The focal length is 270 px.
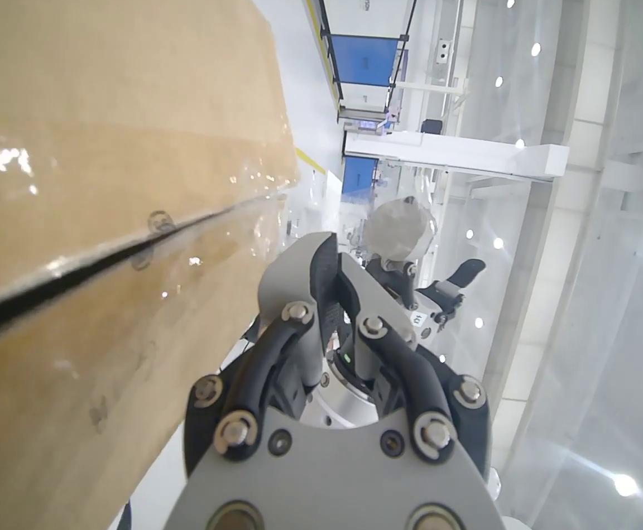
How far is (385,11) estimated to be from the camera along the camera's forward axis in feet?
8.773

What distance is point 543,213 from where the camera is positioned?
6.462 m

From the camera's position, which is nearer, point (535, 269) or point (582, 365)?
point (582, 365)

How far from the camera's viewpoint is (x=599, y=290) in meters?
5.355

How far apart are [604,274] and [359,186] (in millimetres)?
6251

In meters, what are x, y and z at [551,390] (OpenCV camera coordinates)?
(5.688, 3.161, 6.120)

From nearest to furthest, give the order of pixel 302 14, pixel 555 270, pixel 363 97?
pixel 302 14
pixel 363 97
pixel 555 270

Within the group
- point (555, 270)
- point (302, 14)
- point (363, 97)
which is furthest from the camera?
point (555, 270)

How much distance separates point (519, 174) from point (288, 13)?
687.0cm

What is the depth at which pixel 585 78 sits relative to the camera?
199.27 inches

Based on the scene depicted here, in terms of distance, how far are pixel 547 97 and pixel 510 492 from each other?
10706 millimetres

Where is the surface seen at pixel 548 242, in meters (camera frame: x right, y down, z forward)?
(5.666, -0.552, 6.156)

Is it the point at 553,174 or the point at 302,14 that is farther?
the point at 553,174

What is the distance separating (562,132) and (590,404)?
6.369 meters

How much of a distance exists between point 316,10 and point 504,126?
6.636 meters

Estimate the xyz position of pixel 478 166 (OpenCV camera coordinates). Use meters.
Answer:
(4.064, -2.553, 6.529)

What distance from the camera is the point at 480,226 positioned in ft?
25.973

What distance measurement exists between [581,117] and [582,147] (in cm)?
68.9

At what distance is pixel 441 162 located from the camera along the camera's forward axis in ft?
21.979

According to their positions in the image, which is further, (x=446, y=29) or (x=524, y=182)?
(x=524, y=182)

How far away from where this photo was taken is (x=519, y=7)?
5846 millimetres

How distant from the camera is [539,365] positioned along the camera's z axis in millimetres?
6583

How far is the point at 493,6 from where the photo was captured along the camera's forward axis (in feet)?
19.978
